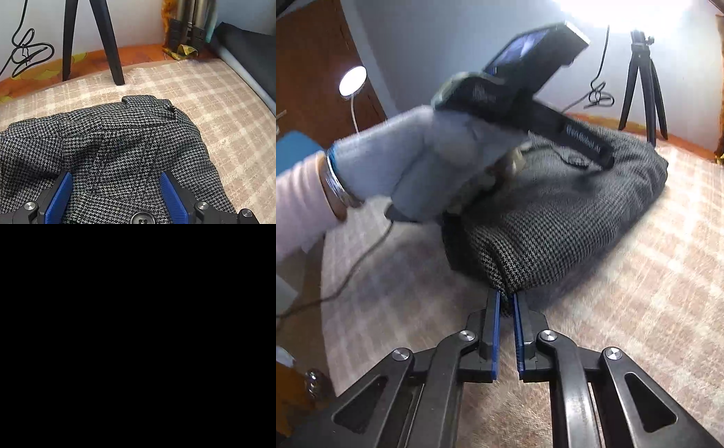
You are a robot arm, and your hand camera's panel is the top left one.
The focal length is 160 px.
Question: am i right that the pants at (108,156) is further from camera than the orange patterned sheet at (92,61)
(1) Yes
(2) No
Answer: 2

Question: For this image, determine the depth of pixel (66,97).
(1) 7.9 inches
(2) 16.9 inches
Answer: 1

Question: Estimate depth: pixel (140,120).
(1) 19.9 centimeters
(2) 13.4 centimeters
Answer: 2

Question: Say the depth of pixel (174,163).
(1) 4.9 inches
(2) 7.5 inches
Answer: 1

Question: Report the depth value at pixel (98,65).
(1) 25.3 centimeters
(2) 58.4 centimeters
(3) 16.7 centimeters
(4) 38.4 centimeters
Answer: 1

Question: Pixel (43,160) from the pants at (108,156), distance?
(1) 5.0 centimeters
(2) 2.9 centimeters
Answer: 1

